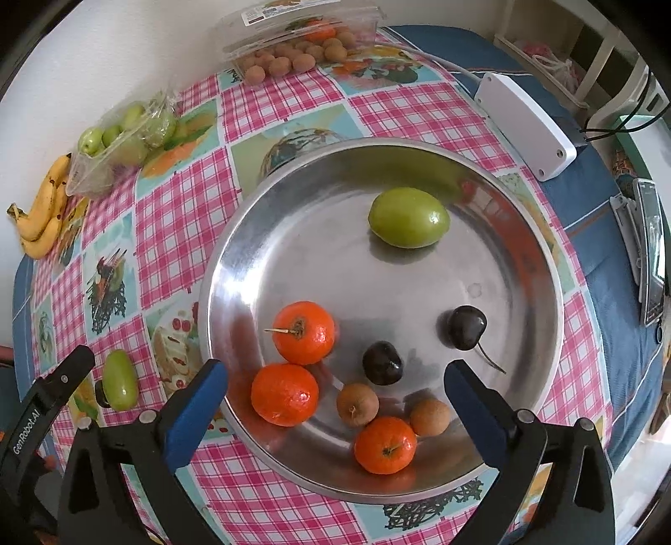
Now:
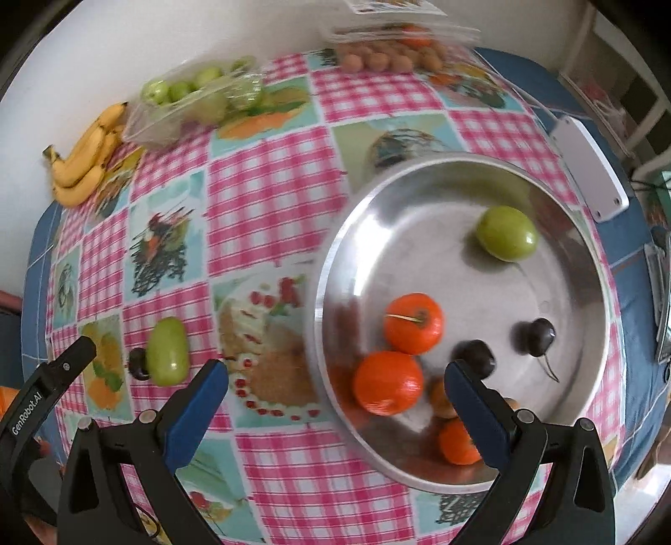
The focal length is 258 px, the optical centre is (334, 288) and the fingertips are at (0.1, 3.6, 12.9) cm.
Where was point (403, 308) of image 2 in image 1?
[283, 320]
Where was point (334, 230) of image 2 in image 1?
[217, 252]
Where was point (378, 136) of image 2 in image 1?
[274, 145]
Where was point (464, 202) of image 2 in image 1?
[362, 192]
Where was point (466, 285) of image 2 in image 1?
[370, 282]
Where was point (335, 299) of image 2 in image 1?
[225, 318]
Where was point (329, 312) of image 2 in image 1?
[221, 331]
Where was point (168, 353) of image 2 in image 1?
[119, 381]
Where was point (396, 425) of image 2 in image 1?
[308, 435]
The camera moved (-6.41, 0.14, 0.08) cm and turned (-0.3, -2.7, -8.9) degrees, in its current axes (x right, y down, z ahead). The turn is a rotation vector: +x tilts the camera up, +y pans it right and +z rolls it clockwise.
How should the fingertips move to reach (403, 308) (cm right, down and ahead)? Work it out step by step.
In image 1: (283, 320)
Lens distortion: small
Without the rotation = (283, 320) rotated by (0.3, 2.7, 8.9) degrees = (291, 311)
Disparity in x = 291 - 403 = -112 px
Pixels from centre = 291 - 334 = -43 px
Depth = (focal length · move right - pixels from centre · move ahead) / disparity = (258 · (-6.41) - (-43) · 0.08) / (-112) = (-1653.78 - (-3.44)) / (-112) = -1650.34 / (-112) = 14.7 cm
Right of the camera = (x - centre x) · depth / focal length = (403 - 334) · 14.7 / 258 = 3.9 cm
Down from the camera = (y - centre y) · depth / focal length = (308 - 288) · 14.7 / 258 = 1.1 cm
Offset = (right, down, depth) - fingertips = (3.9, 1.1, 14.7) - (0.1, 3.6, 12.9) = (3.8, -2.5, 1.8) cm
Is that point where the fingertips would close? no
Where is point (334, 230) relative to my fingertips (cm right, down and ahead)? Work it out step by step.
In image 1: (217, 252)
Lens distortion: too large to triangulate
Depth ≈ 15.4 cm
Right of the camera = (x - centre x) · depth / focal length = (334 - 334) · 15.4 / 258 = 0.0 cm
Down from the camera = (y - centre y) · depth / focal length = (230 - 288) · 15.4 / 258 = -3.5 cm
Offset = (right, down, depth) - fingertips = (0.0, -3.5, 15.4) - (0.1, 3.6, 12.9) = (-0.1, -7.1, 2.5) cm
Is that point where the fingertips would close? no
